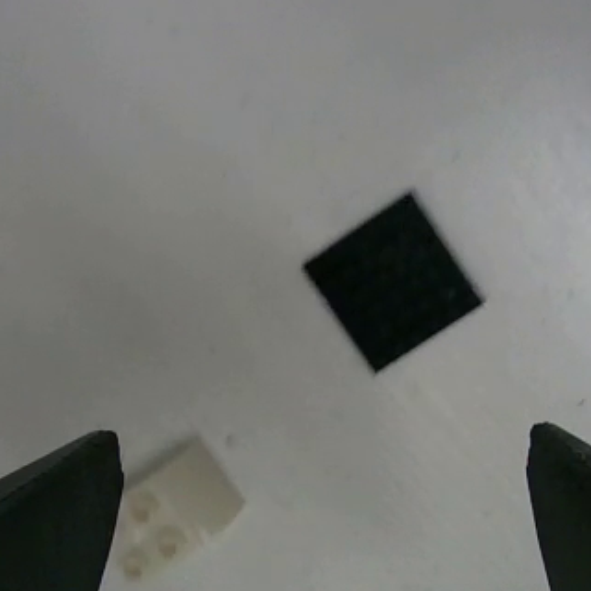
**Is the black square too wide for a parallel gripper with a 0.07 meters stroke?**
No.

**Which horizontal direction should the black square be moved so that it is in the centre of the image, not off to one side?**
Left.

